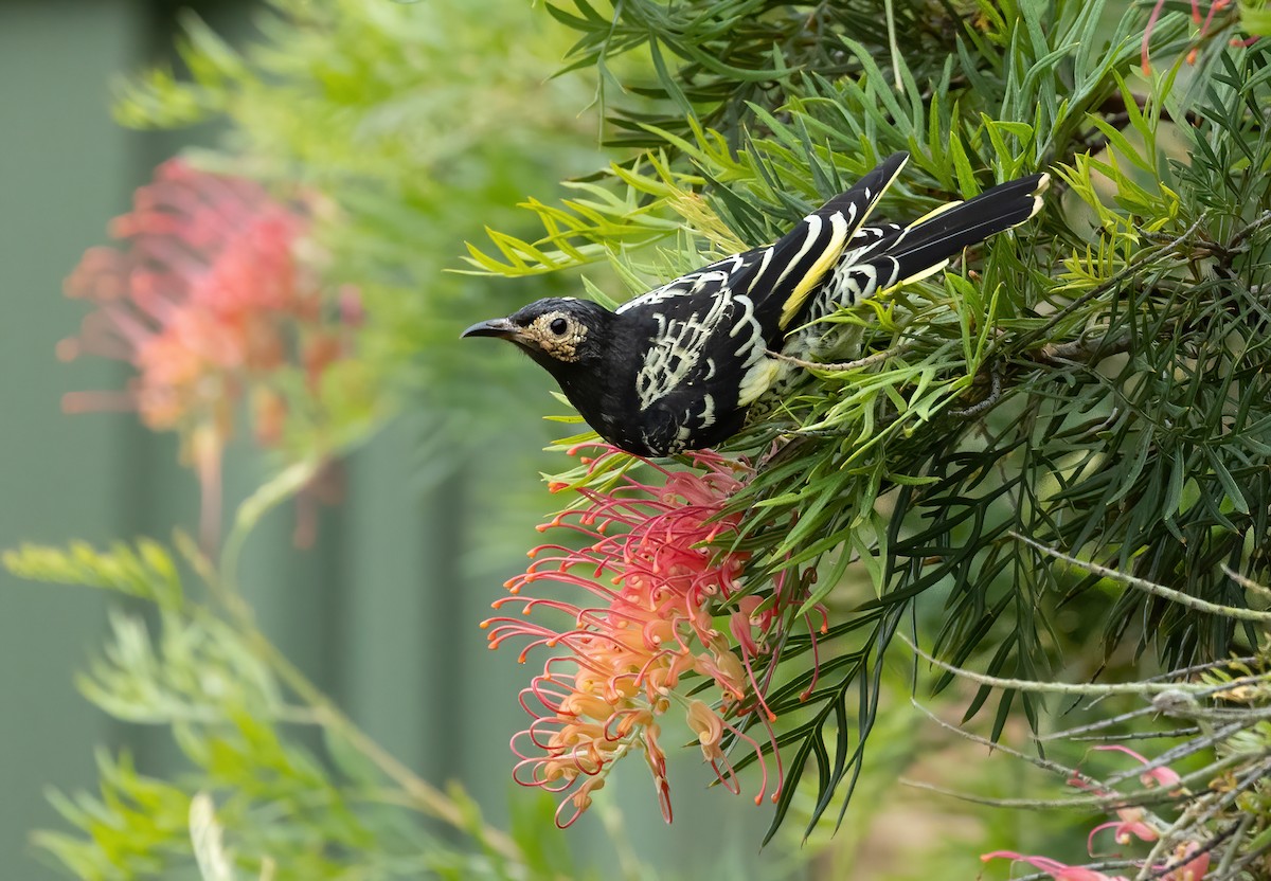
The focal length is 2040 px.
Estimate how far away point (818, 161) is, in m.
0.617
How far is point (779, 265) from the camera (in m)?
0.633
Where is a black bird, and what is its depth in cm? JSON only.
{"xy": [743, 316], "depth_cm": 65.5}
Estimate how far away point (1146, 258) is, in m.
0.569
